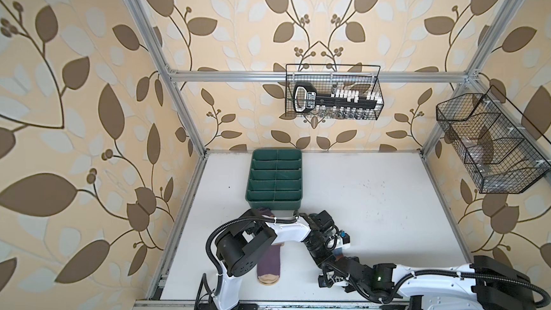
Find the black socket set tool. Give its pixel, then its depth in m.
(306, 99), 0.852 m
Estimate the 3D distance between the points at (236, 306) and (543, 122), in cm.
100.1
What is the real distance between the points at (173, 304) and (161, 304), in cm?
4.2
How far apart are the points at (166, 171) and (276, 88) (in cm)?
57.2
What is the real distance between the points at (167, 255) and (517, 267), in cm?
123.4
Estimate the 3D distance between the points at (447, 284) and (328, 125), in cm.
82.3
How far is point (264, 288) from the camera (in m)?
0.823
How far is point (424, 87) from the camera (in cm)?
98.2
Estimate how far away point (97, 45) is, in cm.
63.3
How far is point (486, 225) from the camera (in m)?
0.867
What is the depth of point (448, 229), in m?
0.949
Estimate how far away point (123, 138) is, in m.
0.712
